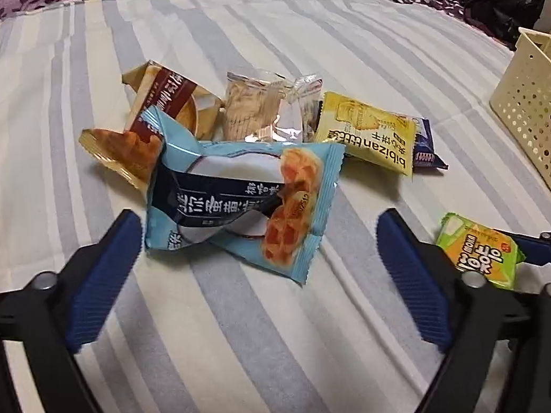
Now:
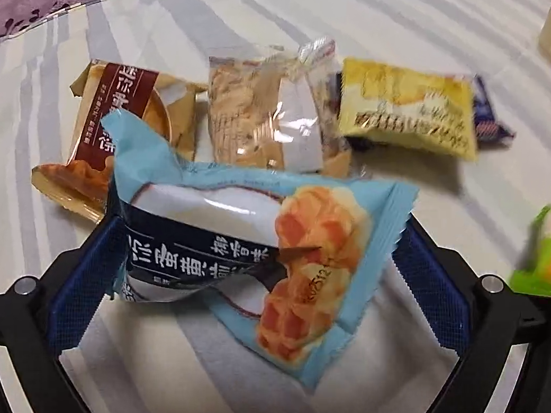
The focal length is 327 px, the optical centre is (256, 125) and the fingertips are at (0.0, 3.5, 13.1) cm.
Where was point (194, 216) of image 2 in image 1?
[235, 172]
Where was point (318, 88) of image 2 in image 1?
[305, 109]
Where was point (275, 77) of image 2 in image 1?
[276, 98]
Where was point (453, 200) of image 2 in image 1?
[390, 202]
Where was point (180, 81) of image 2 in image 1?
[211, 94]
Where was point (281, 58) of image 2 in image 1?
[282, 85]
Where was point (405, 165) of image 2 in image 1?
[359, 172]
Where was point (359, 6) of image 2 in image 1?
[343, 50]
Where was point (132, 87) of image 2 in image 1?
[176, 89]
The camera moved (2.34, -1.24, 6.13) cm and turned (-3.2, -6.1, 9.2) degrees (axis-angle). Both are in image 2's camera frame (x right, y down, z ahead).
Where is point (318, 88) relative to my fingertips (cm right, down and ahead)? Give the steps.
Same point in image 1: (305, 109)
Lens distortion: small
Without the rotation = (305, 109) rotated by (3.2, 6.1, -9.2) degrees = (337, 79)
Parallax in x = 337 - 318 = 19 px
Pixels from centre = 337 - 256 = 81 px
Depth = (focal length * move right - pixels from centre * move ahead) / parallax = (327 * 2.34 - 81 * 6.13) / 19 = (765.18 - 496.53) / 19 = 268.65 / 19 = 14.1 cm
Right of the camera = (x - centre x) * depth / focal length = (318 - 256) * 14.1 / 327 = 2.7 cm
Down from the camera = (y - centre y) * depth / focal length = (88 - 125) * 14.1 / 327 = -1.6 cm
From the fingertips = (right, down, depth) - fingertips = (2.7, -1.6, 14.1) - (0.0, 3.5, 13.1) = (2.7, -5.1, 1.0) cm
Would the fingertips close on that exact spot? no
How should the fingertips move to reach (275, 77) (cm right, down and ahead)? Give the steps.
Same point in image 1: (276, 98)
Lens distortion: small
Without the rotation = (276, 98) rotated by (3.2, 6.1, -9.2) degrees = (305, 73)
Parallax in x = 305 - 275 = 30 px
Pixels from centre = 305 - 256 = 49 px
Depth = (focal length * move right - pixels from centre * move ahead) / parallax = (327 * 2.34 - 49 * 6.13) / 30 = (765.18 - 300.37) / 30 = 464.81 / 30 = 15.5 cm
Right of the camera = (x - centre x) * depth / focal length = (275 - 256) * 15.5 / 327 = 0.9 cm
Down from the camera = (y - centre y) * depth / focal length = (77 - 125) * 15.5 / 327 = -2.3 cm
From the fingertips = (right, down, depth) - fingertips = (0.9, -2.3, 15.5) - (0.0, 3.5, 13.1) = (0.9, -5.8, 2.4) cm
Would the fingertips close on that exact spot? no
